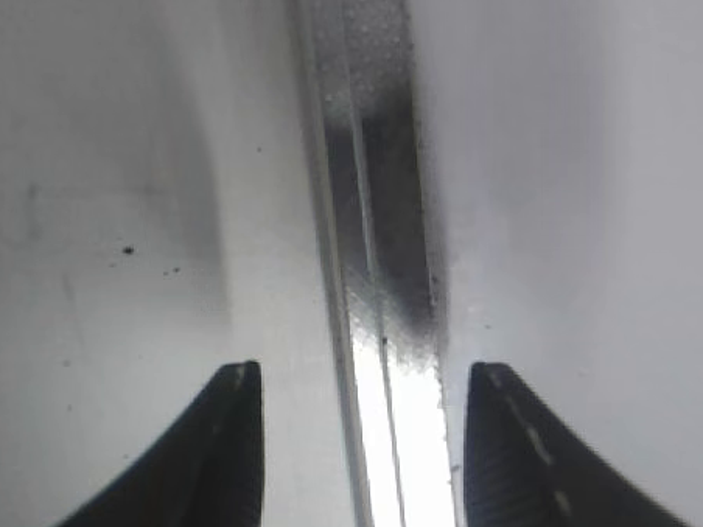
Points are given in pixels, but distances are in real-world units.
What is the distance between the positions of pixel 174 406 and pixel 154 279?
0.089ft

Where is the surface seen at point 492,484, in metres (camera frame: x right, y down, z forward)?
(0.018, 0.029, 0.103)

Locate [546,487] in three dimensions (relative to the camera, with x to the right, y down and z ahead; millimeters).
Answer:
(21, 24, 84)

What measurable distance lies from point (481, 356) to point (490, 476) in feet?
0.177

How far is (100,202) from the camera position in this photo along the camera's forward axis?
0.456ft

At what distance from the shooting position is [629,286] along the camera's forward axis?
0.156m

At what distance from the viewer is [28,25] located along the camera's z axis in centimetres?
12.7

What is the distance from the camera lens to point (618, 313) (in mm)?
157

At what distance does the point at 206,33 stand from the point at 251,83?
11mm

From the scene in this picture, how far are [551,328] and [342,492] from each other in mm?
56

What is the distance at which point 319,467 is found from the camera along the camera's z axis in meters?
0.163

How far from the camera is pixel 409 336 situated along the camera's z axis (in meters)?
0.152

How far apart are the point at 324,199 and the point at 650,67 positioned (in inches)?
2.57

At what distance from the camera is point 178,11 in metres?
0.129

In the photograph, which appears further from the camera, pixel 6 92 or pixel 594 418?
pixel 594 418

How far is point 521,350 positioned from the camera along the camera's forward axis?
157 mm

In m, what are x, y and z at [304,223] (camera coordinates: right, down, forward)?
(-0.009, -0.008, 0.145)

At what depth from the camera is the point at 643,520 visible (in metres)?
0.078

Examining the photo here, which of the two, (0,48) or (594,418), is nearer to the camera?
(0,48)

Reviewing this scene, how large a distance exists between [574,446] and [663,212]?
7.6cm
